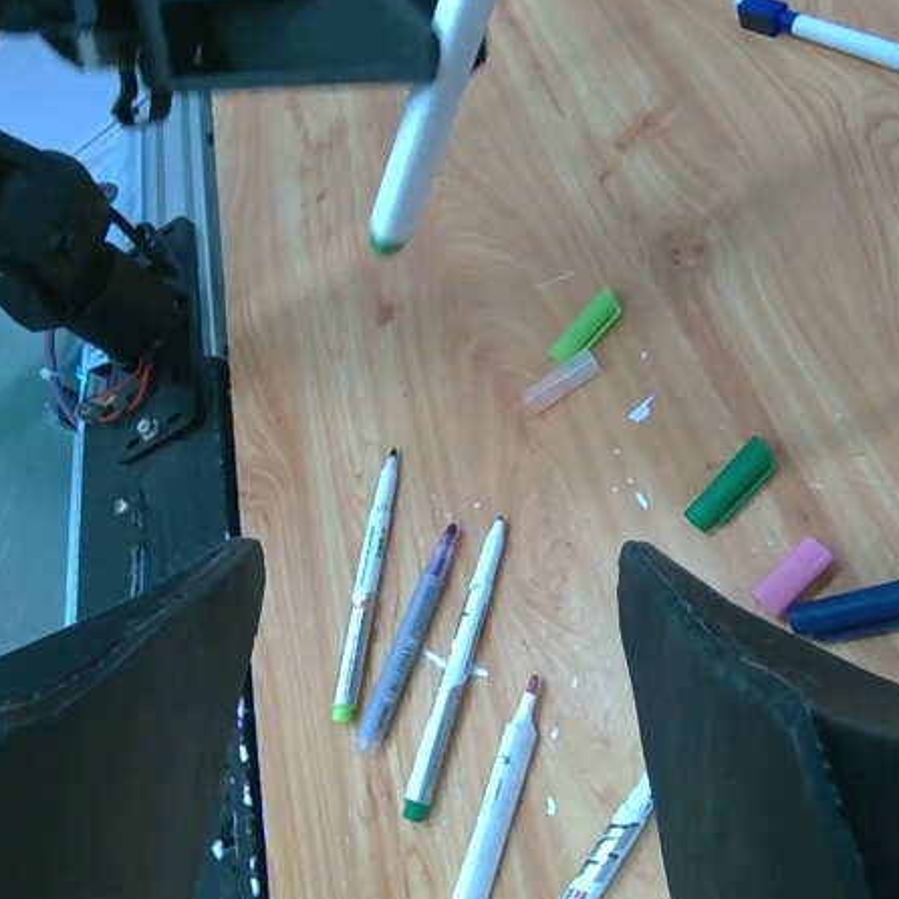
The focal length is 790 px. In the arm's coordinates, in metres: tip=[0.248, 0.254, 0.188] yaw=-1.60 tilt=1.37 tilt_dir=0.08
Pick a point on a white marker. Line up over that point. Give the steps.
White marker: pixel (466, 23)
Where the gripper would land: (665, 708)
Gap right in the picture ≈ 0.014 m (measured parallel to the ground, though from here the point appears left of the landing spot)
Gap up in the picture ≈ 0.126 m
Picture right, in the arm's axes = (cos(yaw), sin(yaw)) = (cos(-1.60), sin(-1.60)) = (-0.029, -1.000)
Picture up, in the arm's axes = (-sin(yaw), cos(yaw)) = (1.000, -0.029)
Move = gap right × picture right + gap up × picture up = 0.014 × (-0.029, -1.000) + 0.126 × (1.000, -0.029) = (0.126, -0.018) m
Target = tip + move = (0.248, 0.254) + (0.126, -0.018) = (0.374, 0.236) m
Distance to move = √(0.126² + (-0.018)²) = 0.127 m
Lined up to begin with (within 0.02 m)? 0.127 ≥ 0.02, so no
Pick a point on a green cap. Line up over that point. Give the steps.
Green cap: pixel (601, 311)
Where the gripper would land: (665, 708)
Gap right in the picture ≈ -0.008 m
Gap up in the picture ≈ 0.178 m
Picture right, in the arm's axes = (cos(yaw), sin(yaw)) = (cos(-1.60), sin(-1.60)) = (-0.029, -1.000)
Picture up, in the arm's axes = (-sin(yaw), cos(yaw)) = (1.000, -0.029)
Move = gap right × picture right + gap up × picture up = -0.008 × (-0.029, -1.000) + 0.178 × (1.000, -0.029) = (0.178, 0.003) m
Target = tip + move = (0.248, 0.254) + (0.178, 0.003) = (0.426, 0.257) m
Distance to move = √(0.178² + 0.003²) = 0.178 m
Lined up to begin with (within 0.02 m)? 0.178 ≥ 0.02, so no
